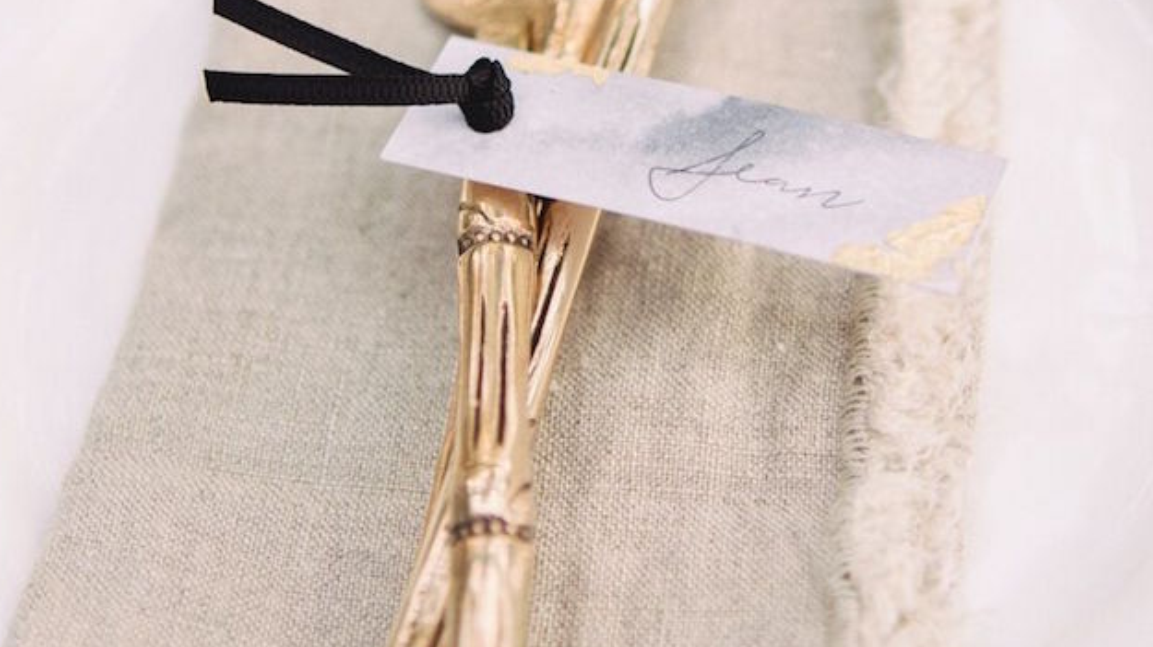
[INFO] the surface at (1142, 502) observed depth: 0.279 meters.
[INFO] 3D distance between the white paper place card at (716, 168) and the knotted black ribbon at (353, 74): 0.047 meters.
[INFO] the textured gold handle at (425, 605) observed depth: 0.268 meters.
[INFO] lens-to-white paper place card at (716, 168) distance: 0.288 meters.
[INFO] the knotted black ribbon at (353, 74) depth: 0.297 meters.
[INFO] farther item, the gold fork at (480, 0) vs the surface at (1109, 537): The gold fork at (480, 0).
[INFO] lens-to-surface at (499, 260) distance: 0.288 meters.
[INFO] depth reading for the surface at (288, 557): 0.278 meters.
